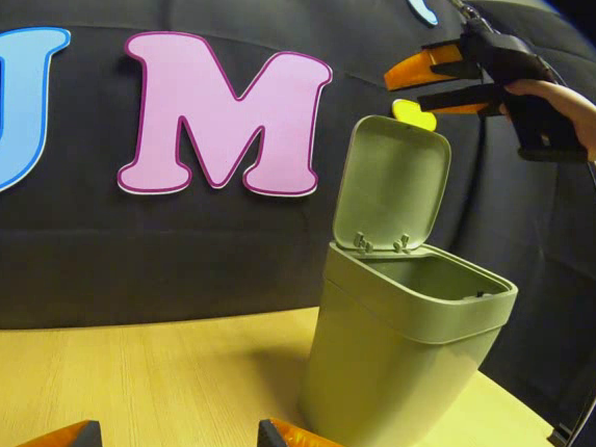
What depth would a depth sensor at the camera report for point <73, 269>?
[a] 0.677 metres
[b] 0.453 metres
[b]
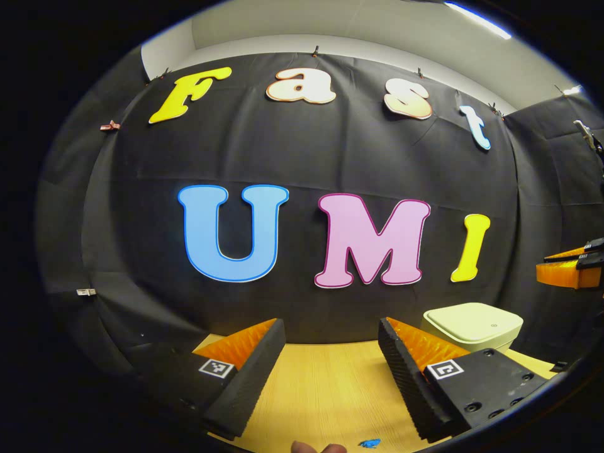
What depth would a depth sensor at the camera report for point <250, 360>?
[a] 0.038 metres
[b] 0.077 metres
[b]
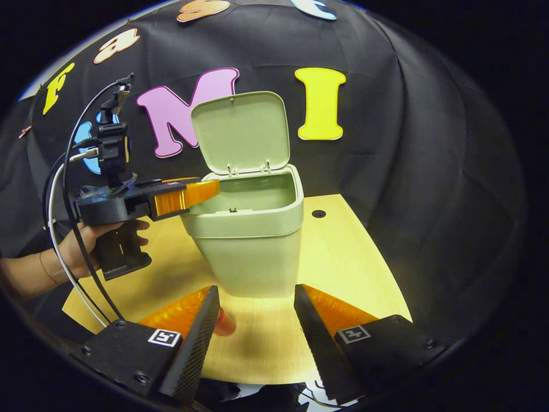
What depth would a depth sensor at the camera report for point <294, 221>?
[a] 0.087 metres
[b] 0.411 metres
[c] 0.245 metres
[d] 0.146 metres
[c]
